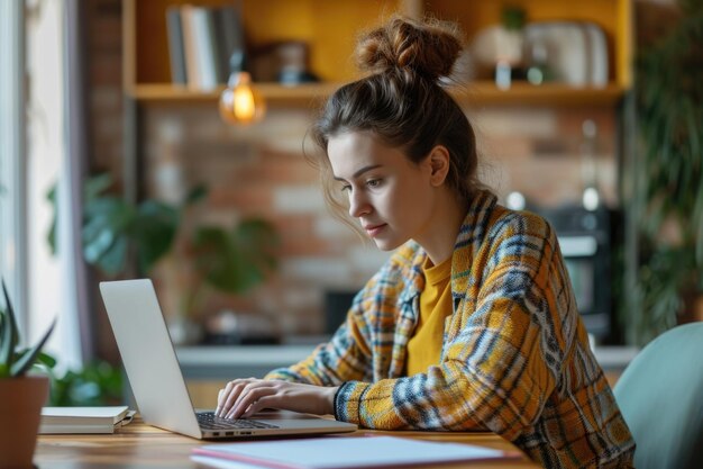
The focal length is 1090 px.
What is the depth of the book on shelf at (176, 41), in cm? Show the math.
Opposite edges: (172, 6), (180, 84)
Real size ~ 29.0 cm
Size in the image = sqrt((180 - 172)**2 + (84 - 6)**2) = 78 px
Distance from the camera = focal length * real size / size in the image = 1090 * 29.0 / 78 = 405.3 cm
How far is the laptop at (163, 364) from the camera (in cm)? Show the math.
Opposite edges: (102, 282), (318, 434)
Real size ~ 36.6 cm
Size in the image = sqrt((318 - 102)**2 + (434 - 282)**2) = 264 px
Distance from the camera = focal length * real size / size in the image = 1090 * 36.6 / 264 = 151.1 cm
